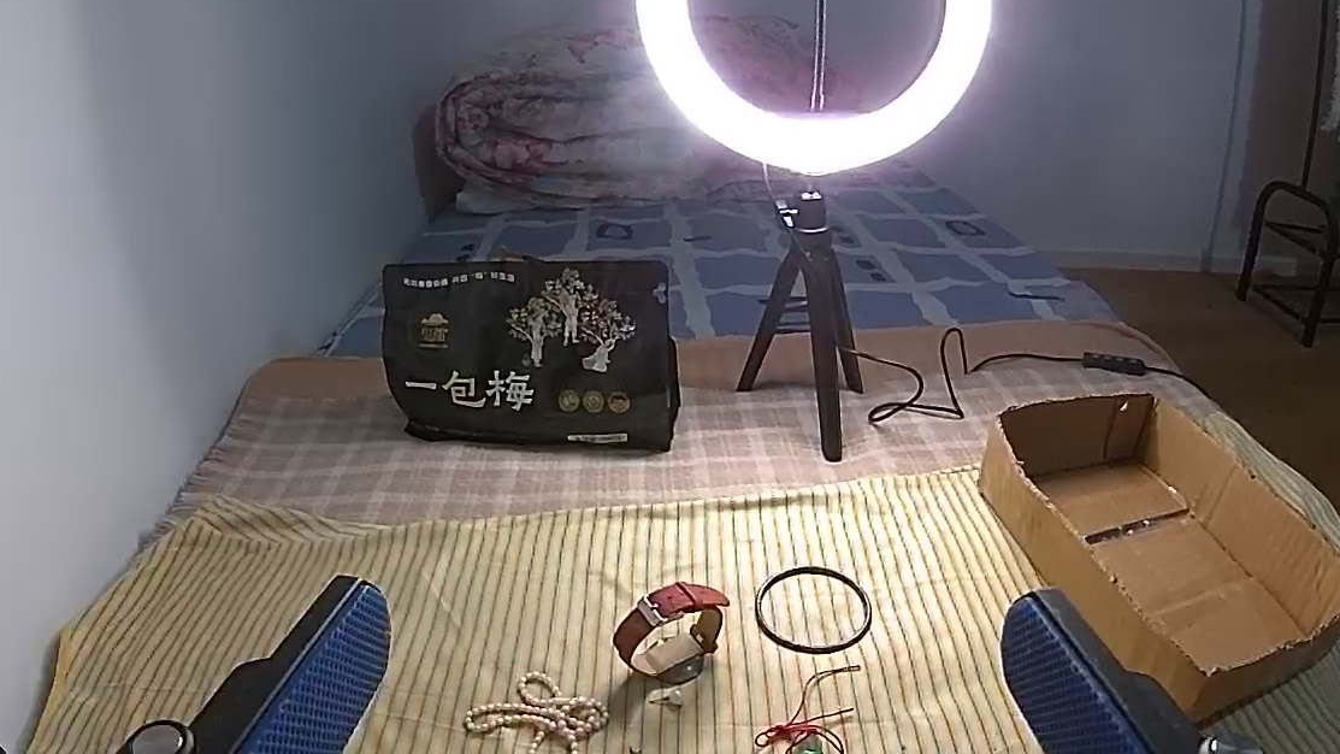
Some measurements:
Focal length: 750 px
1. Real size question: the red-strapped watch or the black printed bag at pixel x=514, y=348, which is bigger?
black printed bag
2. Should the red-strapped watch go down or up in the frame in order to reach the black printed bag at pixel x=514, y=348?
up
3. Toward the box at pixel x=1190, y=565, how far does the red-strapped watch at pixel x=674, y=658 need to go in each camera direction: left/right, up/down, forward/back? Answer in centimetres. No need to be exact. Positive means left and down and forward.
-35, -2, 3
4. Consider the black printed bag at pixel x=514, y=348. Is the box at pixel x=1190, y=565 to its right or its left in the image?
right
5. Judging by depth from the camera, is the black printed bag at pixel x=514, y=348 closer or farther than the red-strapped watch?
farther
